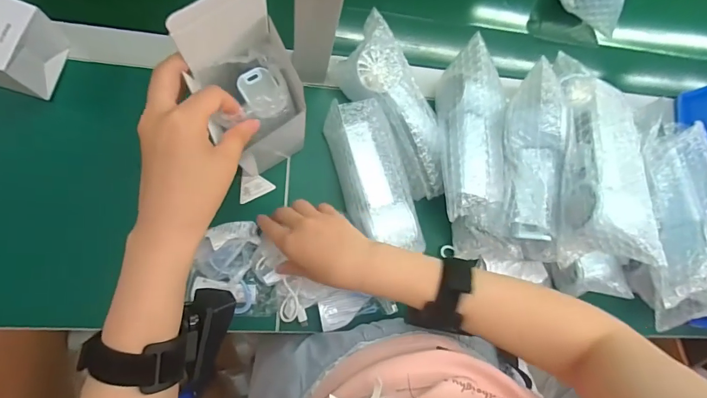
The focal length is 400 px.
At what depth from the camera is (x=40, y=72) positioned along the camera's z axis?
440 mm

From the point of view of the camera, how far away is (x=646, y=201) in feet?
1.255

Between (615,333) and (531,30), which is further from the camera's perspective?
(531,30)

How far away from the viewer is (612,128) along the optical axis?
0.402 m

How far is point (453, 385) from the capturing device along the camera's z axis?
0.295 metres

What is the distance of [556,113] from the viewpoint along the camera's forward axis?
41.5 cm

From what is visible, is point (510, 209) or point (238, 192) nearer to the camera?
point (510, 209)

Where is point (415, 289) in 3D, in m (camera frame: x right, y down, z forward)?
(0.054, 0.079, 0.352)

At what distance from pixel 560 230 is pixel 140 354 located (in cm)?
39.0

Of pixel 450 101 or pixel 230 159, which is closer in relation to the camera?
pixel 230 159

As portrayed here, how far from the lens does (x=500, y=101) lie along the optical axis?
0.458m

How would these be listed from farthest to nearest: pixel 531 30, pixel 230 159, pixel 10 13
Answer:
pixel 531 30, pixel 10 13, pixel 230 159

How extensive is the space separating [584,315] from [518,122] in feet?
0.712

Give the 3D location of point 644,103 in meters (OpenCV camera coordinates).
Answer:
(0.358, -0.117, 0.489)

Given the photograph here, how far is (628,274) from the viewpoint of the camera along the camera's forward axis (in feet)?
1.691

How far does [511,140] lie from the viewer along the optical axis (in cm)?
44.3

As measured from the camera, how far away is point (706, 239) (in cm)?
39.2

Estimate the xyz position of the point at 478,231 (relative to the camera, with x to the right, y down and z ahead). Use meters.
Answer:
(0.143, 0.037, 0.458)

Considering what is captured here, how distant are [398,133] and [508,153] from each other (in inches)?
4.90

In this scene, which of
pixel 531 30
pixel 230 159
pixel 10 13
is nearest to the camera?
pixel 230 159

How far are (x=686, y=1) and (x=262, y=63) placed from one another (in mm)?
907

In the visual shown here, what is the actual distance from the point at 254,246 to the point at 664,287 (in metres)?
0.439
